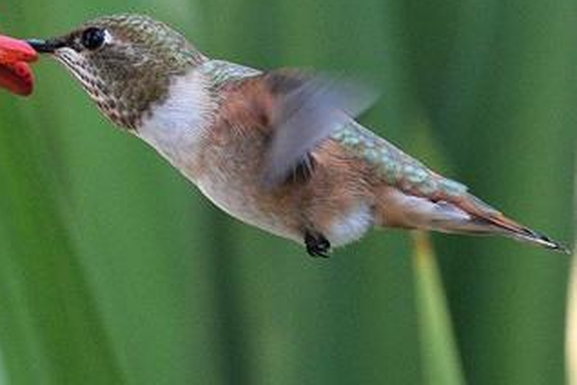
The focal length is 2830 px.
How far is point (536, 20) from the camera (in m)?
0.539
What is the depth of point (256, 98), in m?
0.402
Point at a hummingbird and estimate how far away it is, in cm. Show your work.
Pixel: (267, 140)
Edge pixels: (31, 42), (565, 249)
Size in pixels = sqrt((565 - 31)^2 + (249 - 42)^2) = 573 px
Physical size: about 8.5 cm
Depth = focal length * physical size / size in pixels = 2830 * 8.5 / 573 = 42.0 cm
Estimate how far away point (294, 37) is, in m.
0.538
